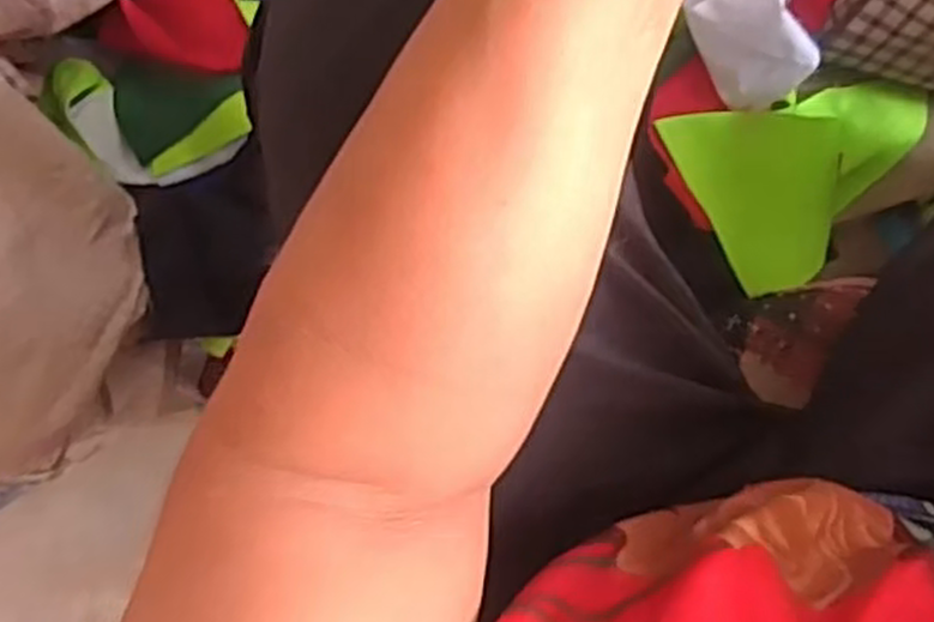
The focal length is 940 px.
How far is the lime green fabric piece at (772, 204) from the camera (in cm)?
66.1
